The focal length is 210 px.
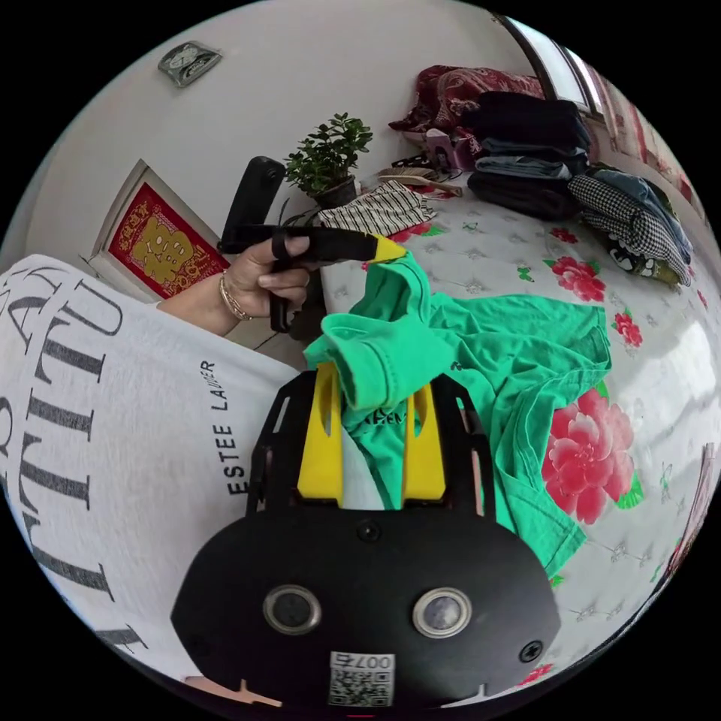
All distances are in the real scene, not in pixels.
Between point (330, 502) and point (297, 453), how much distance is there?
21 millimetres

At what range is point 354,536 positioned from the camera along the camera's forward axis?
0.04 meters

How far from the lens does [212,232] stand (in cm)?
109.5

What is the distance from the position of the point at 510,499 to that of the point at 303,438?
282 mm

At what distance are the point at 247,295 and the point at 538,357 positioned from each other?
0.42 meters

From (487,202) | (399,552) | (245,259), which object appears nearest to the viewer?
(399,552)

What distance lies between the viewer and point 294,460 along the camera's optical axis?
0.07 meters

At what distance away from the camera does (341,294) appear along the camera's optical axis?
1.781ft

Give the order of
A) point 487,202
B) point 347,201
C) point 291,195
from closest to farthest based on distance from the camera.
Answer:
point 487,202, point 347,201, point 291,195

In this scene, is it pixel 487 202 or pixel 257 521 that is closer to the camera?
pixel 257 521

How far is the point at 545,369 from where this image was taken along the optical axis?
245mm

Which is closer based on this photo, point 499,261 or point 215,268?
point 499,261

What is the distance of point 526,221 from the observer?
1.321 feet

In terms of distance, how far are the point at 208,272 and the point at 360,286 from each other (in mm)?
1573

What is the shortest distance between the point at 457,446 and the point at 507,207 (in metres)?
0.79

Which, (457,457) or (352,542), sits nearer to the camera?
(352,542)

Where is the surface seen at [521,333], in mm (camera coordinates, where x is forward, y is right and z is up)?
(290, 269, 56)

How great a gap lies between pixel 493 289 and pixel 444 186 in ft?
1.92

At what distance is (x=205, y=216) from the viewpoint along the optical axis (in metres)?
0.91

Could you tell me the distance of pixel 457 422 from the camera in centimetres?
7.8

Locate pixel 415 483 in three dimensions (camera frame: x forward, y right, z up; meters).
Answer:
(0.060, 0.018, -0.037)

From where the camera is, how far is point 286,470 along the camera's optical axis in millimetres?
64

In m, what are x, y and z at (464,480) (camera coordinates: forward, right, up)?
(0.059, 0.034, -0.037)
